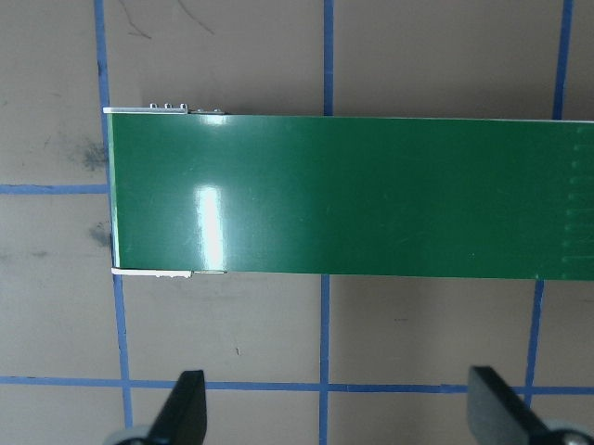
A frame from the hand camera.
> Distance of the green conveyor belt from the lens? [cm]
41.0 cm
